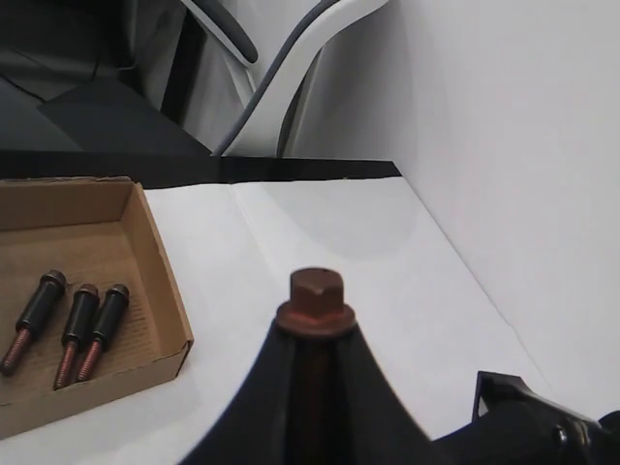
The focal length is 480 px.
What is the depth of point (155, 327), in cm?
34.9
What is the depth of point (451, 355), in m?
0.448
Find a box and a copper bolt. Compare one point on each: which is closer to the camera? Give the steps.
Box: at (160, 262), depth ~ 35.3 cm
Copper bolt: at (315, 298), depth ~ 10.1 cm
Compare the depths: 10.1 < 35.3
Answer: copper bolt
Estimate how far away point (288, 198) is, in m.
0.521
